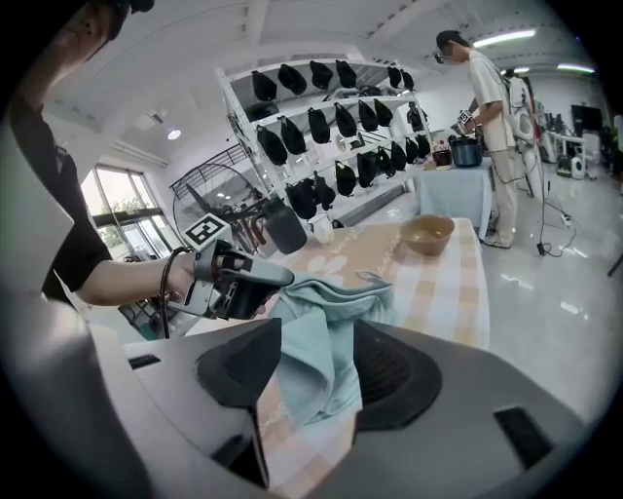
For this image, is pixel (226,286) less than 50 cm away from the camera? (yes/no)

yes

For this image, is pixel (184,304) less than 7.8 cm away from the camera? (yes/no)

no

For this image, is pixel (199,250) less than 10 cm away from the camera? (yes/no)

no

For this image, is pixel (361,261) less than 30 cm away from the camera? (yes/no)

no

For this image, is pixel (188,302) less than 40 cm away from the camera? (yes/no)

yes

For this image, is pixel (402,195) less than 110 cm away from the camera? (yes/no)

no

